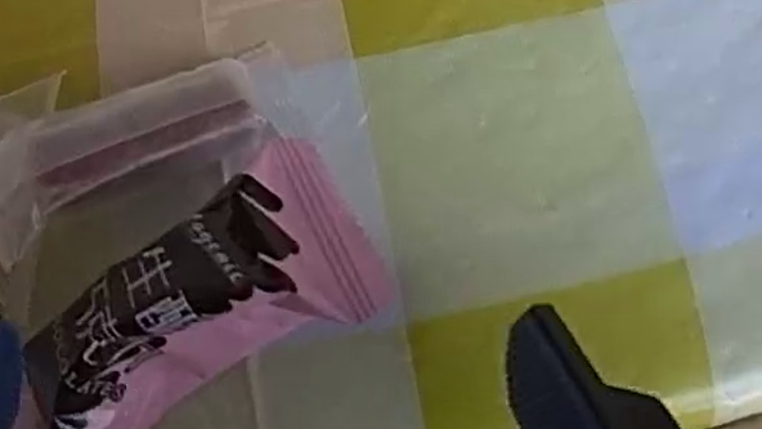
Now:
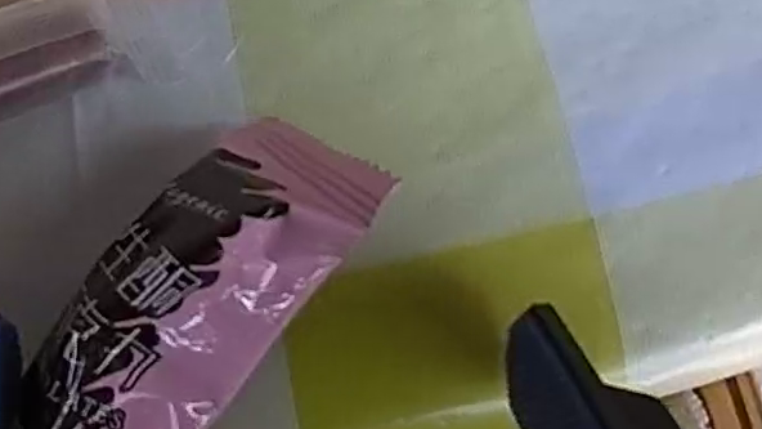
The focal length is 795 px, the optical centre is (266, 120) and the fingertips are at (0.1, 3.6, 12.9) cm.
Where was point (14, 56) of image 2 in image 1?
[172, 124]
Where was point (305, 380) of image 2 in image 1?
[430, 407]
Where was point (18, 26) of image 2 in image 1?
[173, 97]
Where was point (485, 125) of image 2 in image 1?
[587, 178]
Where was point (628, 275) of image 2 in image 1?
[716, 307]
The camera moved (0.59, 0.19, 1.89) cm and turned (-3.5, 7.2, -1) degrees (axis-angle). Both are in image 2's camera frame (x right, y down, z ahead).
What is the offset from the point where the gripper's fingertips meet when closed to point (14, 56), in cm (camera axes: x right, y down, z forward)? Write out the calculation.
Same point in image 1: (172, 124)
Lens distortion: too large to triangulate
Depth by eye ≈ 12.9 cm
Right of the camera = (x - centre x) * depth / focal length = (14 - 266) * 12.9 / 795 = -4.1 cm
Down from the camera = (y - centre y) * depth / focal length = (56 - 120) * 12.9 / 795 = -1.0 cm
Offset = (right, down, depth) - fingertips = (-4.1, -1.0, 12.9) - (0.1, 3.6, 12.9) = (-4.2, -4.6, 0.0) cm
Between the fingers? no
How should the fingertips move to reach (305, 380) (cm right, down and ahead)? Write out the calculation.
Same point in image 1: (430, 407)
Lens distortion: too large to triangulate
Depth by eye ≈ 12.6 cm
Right of the camera ≈ 0.6 cm
Down from the camera ≈ 4.3 cm
Offset = (right, down, depth) - fingertips = (0.6, 4.3, 12.6) - (0.1, 3.6, 12.9) = (0.5, 0.7, -0.3) cm
Between the fingers? yes
